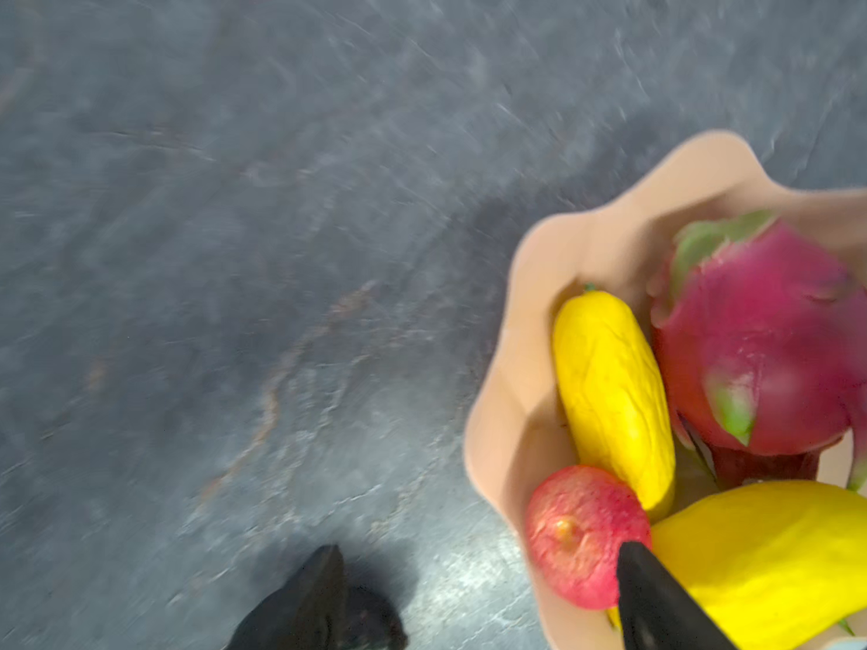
Forward distance along the gripper's pointing direction, fingertips to the red fruit at <586, 514>? Report lengths in millimetres.
around 53 millimeters
The yellow fruit at <610, 383> within 50 millimeters of the fingers' ends? Reply YES or NO.
NO
to point at the fruit bowl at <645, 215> how must the gripper move in left right and up down
Report lengths in millimetres.
95 millimeters to the right, then 52 millimeters up
I want to know the distance between the gripper fingertips and the dragon fruit at <769, 341>. Report lengths in millimetres.
around 146 millimeters
Where does the red fruit at <586, 514> sit, left or right, with respect to the gripper?
right
